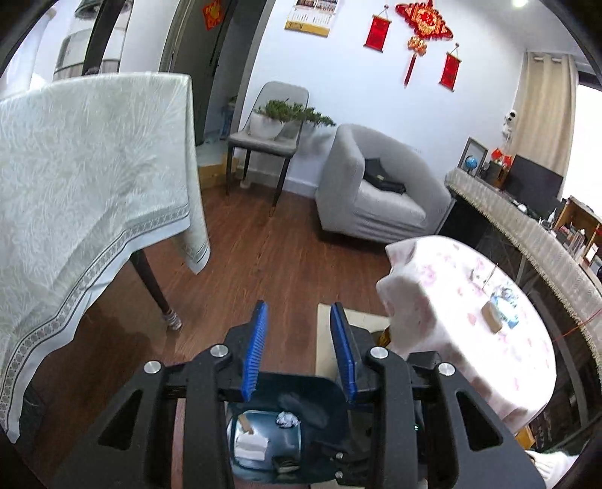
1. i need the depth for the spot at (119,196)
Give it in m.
About 0.248 meters from the camera.
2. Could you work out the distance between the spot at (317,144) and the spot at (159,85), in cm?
My estimate is 152.0 centimeters.
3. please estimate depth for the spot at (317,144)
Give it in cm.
Looks like 159.7 centimeters.
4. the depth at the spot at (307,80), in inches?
Looks like 51.8 inches.
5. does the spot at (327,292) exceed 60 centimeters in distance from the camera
yes
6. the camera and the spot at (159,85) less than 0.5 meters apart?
yes
